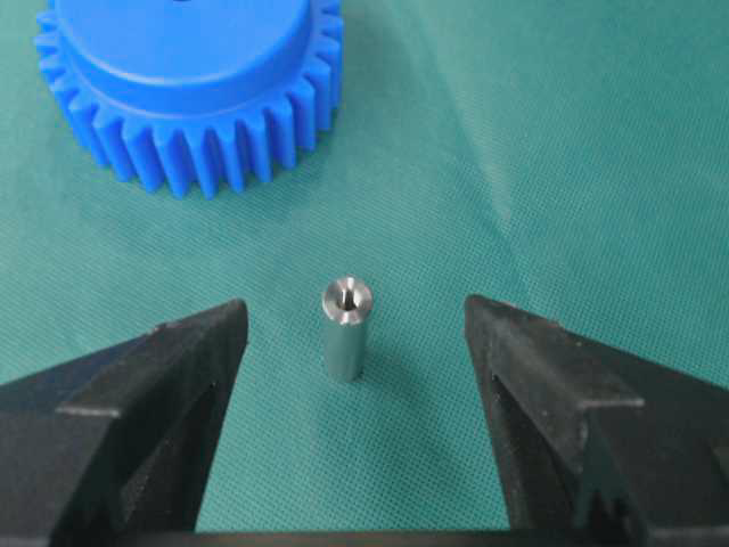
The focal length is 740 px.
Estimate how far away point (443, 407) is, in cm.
19.3
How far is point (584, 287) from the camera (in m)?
0.209
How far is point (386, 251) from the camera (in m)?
0.212
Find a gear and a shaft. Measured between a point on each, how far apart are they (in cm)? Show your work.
Gear: at (187, 81), depth ~ 19.3 cm
Shaft: at (344, 329), depth ~ 15.7 cm
Offset across the image ~ 7.5 cm
Depth offset = 19.3 - 15.7 = 3.6 cm
Total distance = sqrt(offset across the image**2 + depth offset**2) = sqrt(7.5**2 + 3.6**2) = 8.3 cm
